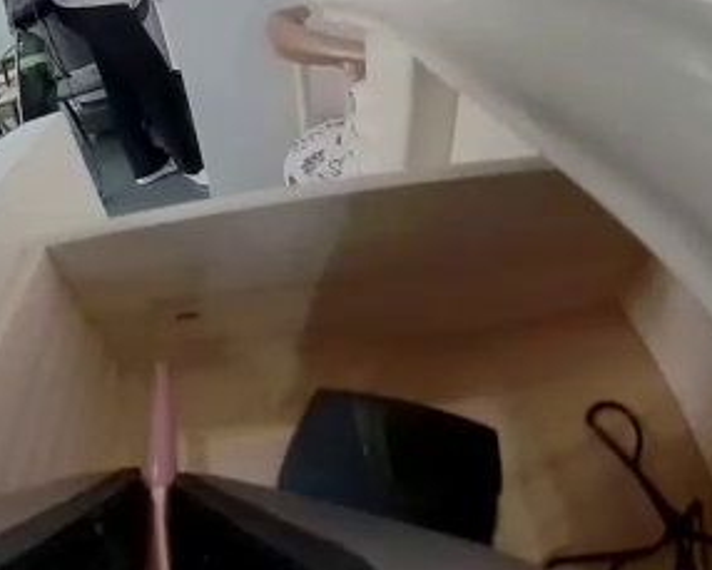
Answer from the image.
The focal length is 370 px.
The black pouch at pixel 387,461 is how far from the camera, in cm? About 11.8 centimeters.
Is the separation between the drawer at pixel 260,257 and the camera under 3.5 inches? no
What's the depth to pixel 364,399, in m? 0.132 meters.
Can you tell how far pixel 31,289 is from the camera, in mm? 85 millimeters, roughly.
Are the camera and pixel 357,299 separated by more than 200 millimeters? no
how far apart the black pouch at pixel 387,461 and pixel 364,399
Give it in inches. Around 0.9 inches.
